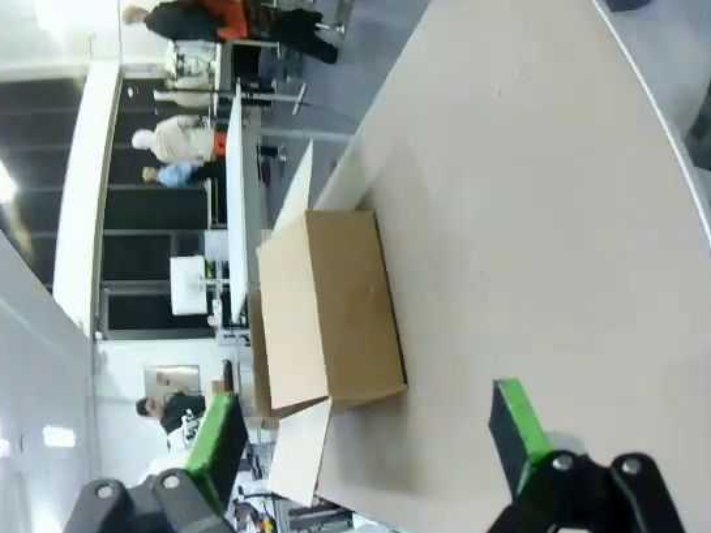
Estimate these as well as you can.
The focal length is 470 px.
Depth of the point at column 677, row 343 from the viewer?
The point at column 677, row 343 sits about 9.3 in away.
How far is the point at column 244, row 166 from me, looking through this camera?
It's roughly 85.7 in from the lens.
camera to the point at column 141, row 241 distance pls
204.8 in.
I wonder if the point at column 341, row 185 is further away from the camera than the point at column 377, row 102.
Yes
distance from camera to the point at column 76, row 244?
About 184.4 in from the camera.
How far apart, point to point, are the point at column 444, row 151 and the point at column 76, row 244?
It comes to 208.5 in.
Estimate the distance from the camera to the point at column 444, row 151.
19.0 in from the camera.
